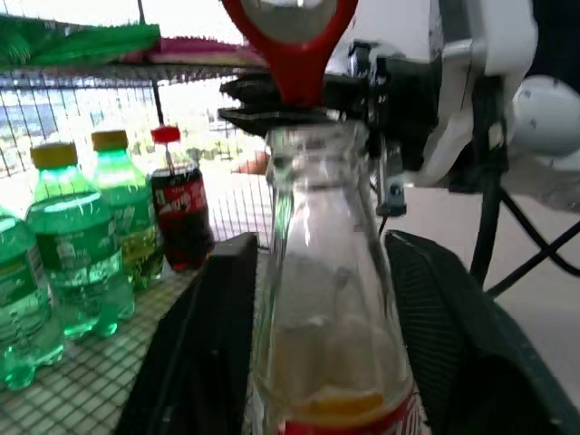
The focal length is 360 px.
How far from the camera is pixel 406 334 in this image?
0.285 feet

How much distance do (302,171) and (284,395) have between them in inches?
2.41

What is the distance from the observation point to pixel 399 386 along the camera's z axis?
0.307ft

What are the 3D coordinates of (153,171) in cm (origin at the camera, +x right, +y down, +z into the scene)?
(-15.0, -5.2, 39.1)

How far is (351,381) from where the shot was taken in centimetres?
9.4

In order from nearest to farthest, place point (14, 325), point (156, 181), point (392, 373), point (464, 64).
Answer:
1. point (392, 373)
2. point (464, 64)
3. point (14, 325)
4. point (156, 181)

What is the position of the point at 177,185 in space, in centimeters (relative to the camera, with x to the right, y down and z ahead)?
(-12.4, -3.6, 39.0)

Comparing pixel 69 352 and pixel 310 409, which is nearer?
pixel 310 409

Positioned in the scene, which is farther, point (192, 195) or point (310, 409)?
point (192, 195)

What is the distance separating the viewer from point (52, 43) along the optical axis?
6.41 inches

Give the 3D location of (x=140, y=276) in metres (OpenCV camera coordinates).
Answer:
(-0.154, 0.060, 0.367)

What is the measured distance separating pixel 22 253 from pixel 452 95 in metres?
0.273

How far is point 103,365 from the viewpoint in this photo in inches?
10.80

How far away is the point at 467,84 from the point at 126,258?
12.80 inches

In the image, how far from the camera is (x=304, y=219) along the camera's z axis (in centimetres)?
9.9

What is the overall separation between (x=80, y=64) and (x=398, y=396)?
206 mm

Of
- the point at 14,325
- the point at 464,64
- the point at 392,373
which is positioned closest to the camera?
the point at 392,373

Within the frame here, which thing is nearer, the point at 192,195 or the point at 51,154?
the point at 51,154

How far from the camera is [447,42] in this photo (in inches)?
5.01

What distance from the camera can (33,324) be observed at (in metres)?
0.252

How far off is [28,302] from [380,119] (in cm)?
25.8

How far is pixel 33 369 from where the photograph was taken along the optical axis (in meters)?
0.261

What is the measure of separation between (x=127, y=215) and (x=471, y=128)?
0.997 feet
